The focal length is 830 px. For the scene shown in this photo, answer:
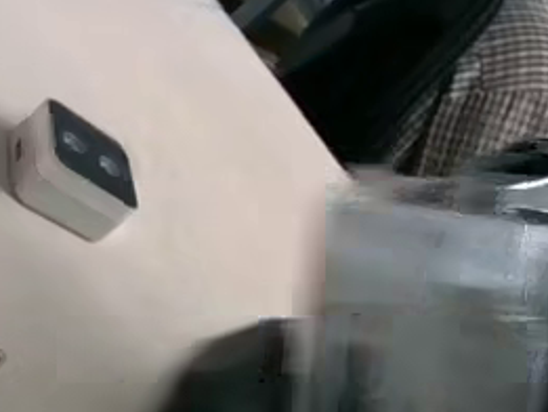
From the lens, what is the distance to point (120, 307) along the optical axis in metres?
0.304

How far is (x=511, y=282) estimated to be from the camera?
0.301 ft

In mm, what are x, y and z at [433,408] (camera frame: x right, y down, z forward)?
(18, 23, 92)

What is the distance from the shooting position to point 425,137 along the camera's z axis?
999 millimetres

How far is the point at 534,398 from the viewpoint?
8.8 centimetres

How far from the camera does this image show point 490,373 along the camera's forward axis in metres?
0.090

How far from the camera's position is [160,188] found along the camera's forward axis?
1.294 feet

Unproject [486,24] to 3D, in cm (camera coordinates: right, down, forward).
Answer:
(24.4, -20.8, 95.1)

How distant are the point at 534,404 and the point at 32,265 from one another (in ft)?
0.717

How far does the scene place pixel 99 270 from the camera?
309mm

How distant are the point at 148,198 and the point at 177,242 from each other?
0.024 meters

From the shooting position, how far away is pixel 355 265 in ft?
0.323

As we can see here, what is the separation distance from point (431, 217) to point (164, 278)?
254 millimetres

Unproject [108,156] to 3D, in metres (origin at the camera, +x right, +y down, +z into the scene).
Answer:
(-0.062, -0.018, 0.330)

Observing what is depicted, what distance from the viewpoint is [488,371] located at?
9.0 centimetres
